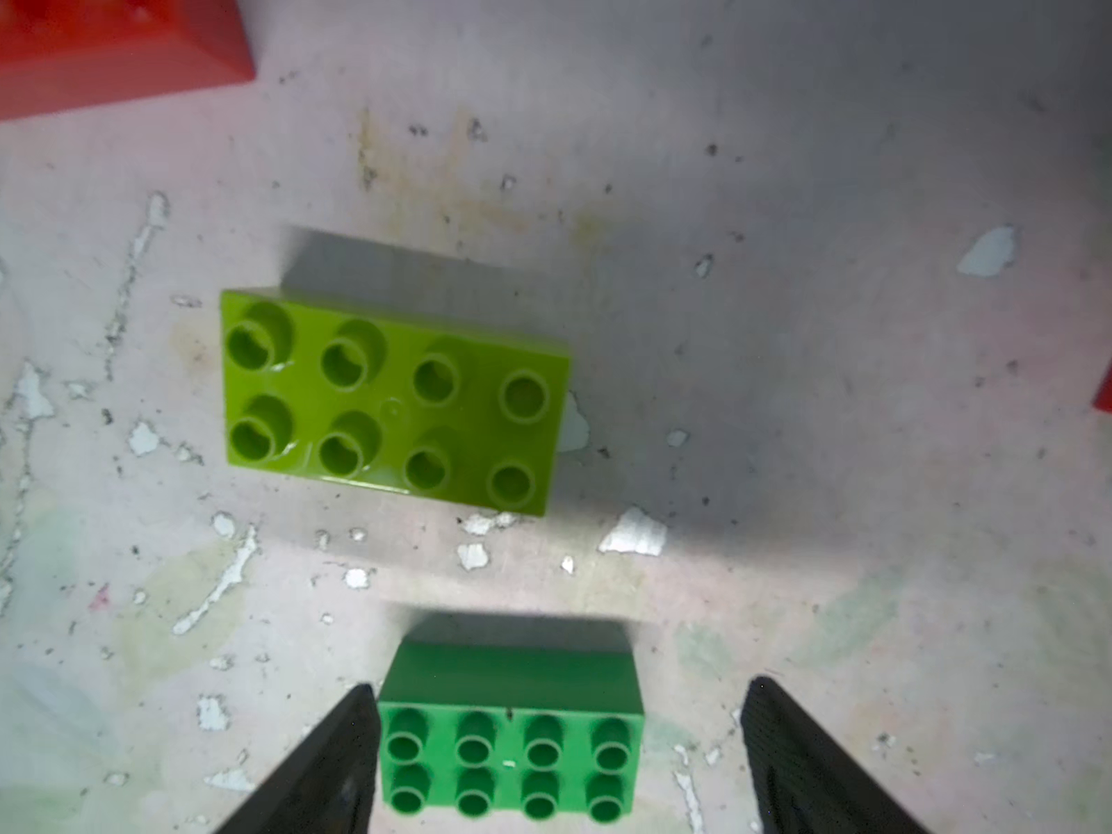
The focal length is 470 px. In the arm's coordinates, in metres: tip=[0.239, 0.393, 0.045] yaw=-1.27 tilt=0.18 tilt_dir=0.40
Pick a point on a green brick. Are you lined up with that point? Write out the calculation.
Green brick: pixel (390, 404)
Spot straight below the gripper: (558, 598)
Error right in the image ≈ -0.032 m
Error up in the image ≈ 0.054 m
Image right, in the arm's axes = (cos(yaw), sin(yaw)) = (cos(-1.27), sin(-1.27)) = (0.296, -0.955)
Image up, in the arm's axes = (-sin(yaw), cos(yaw)) = (0.955, 0.296)
Move = error right · image right + error up · image up = -0.032 · (0.296, -0.955) + 0.054 · (0.955, 0.296) = (0.042, 0.047) m
Goal = tip + move = (0.239, 0.393) + (0.042, 0.047) = (0.281, 0.440) m
Length of the move = √(0.042² + 0.047²) = 0.063 m
Lined up (within 0.02 m)? 0.063 ≥ 0.02, so no
